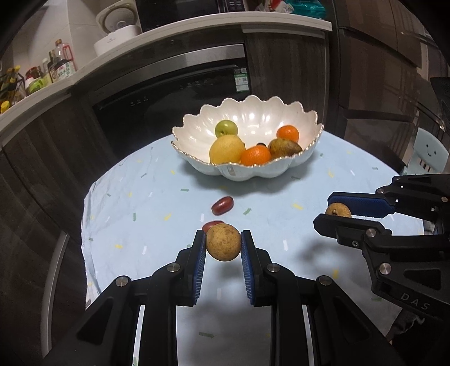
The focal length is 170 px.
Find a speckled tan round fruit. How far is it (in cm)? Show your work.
Pixel: (222, 236)
Edges: (223, 223), (223, 261)
Size in the image = 261 - 223 = 38 px
Actual size ≈ 2.6 cm
Distance from the camera = focal length · actual size / size in the image = 170 · 2.6 / 38 = 11.6 cm
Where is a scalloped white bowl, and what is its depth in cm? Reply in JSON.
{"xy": [258, 118], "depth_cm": 39.0}
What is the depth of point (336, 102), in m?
0.51
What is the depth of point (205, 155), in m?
0.33
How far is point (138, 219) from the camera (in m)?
0.25
